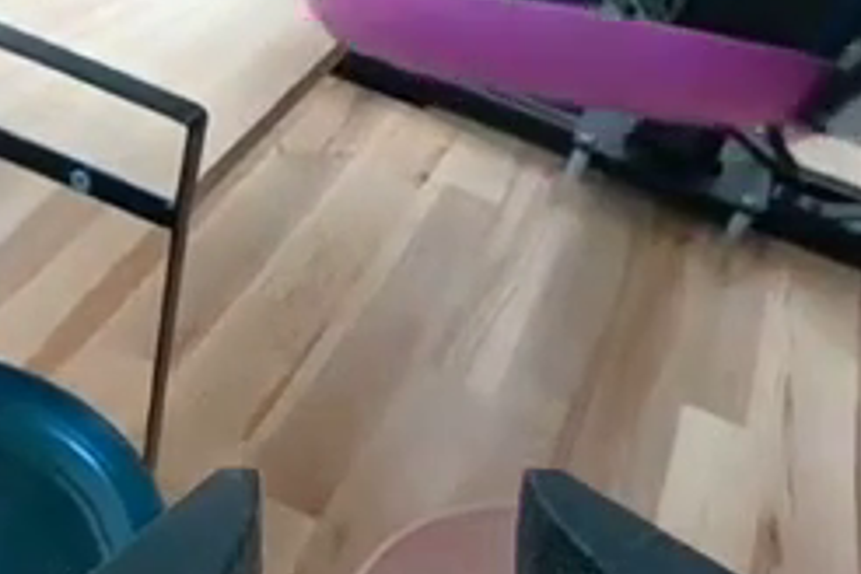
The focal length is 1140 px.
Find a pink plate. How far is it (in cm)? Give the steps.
Pixel: (561, 54)
Opposite edges: (553, 99), (571, 10)
Apparent span = √((571 - 553)² + (99 - 10)²) = 91 px
Actual span ≈ 2.8 cm
Depth = focal length · actual span / apparent span = 1140 · 2.8 / 91 = 35.1 cm
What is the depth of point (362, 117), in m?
0.742
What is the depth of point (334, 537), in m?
0.466
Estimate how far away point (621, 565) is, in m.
0.083
